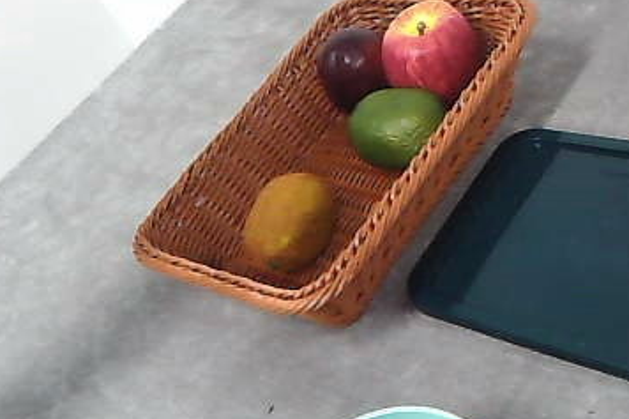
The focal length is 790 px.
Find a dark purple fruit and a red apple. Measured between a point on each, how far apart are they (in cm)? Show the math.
Dark purple fruit: pixel (350, 75), depth ~ 59.0 cm
Red apple: pixel (433, 48), depth ~ 54.7 cm
Difference across the image ~ 5.9 cm
Depth difference = 59.0 - 54.7 = 4.3 cm
Total distance = sqrt(difference across the image**2 + depth difference**2) = sqrt(5.9**2 + 4.3**2) = 7.3 cm
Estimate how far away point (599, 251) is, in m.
0.473
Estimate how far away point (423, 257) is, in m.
0.524
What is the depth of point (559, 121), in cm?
56.1
